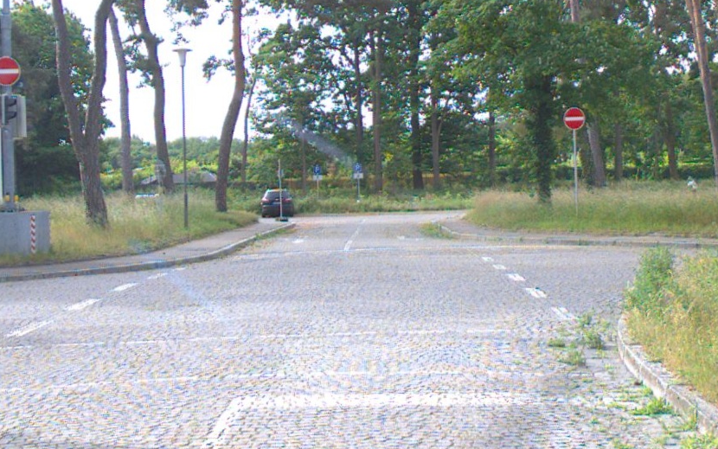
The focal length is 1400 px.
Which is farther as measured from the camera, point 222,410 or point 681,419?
point 222,410

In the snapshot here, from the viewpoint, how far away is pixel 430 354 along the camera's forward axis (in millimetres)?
12476

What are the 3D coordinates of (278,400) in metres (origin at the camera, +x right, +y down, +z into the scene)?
(-0.58, 1.21, 10.12)

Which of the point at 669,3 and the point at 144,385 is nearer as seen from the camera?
the point at 144,385

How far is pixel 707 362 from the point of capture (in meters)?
9.93

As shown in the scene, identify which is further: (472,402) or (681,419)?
(472,402)

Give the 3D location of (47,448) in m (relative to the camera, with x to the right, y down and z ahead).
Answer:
(-1.92, 1.32, 8.77)

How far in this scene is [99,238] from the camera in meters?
35.7

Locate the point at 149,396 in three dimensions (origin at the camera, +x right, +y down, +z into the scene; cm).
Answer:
(-156, 123, 1057)

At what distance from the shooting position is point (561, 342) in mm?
13203

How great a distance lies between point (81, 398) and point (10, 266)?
62.7 ft

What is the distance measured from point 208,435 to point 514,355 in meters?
4.39

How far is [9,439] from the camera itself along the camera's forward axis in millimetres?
9057

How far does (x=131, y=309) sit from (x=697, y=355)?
10.1 m

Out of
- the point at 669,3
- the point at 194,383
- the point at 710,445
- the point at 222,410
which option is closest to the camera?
the point at 710,445

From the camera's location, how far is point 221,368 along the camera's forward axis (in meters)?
12.0

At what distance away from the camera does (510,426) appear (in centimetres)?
885

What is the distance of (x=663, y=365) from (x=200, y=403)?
3541 millimetres

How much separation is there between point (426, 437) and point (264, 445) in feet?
3.23

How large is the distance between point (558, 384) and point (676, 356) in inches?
36.8

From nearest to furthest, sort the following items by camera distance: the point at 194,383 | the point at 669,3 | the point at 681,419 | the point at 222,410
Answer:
1. the point at 681,419
2. the point at 222,410
3. the point at 194,383
4. the point at 669,3

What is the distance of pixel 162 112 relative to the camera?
66086mm

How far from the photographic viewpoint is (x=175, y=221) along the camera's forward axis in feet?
140
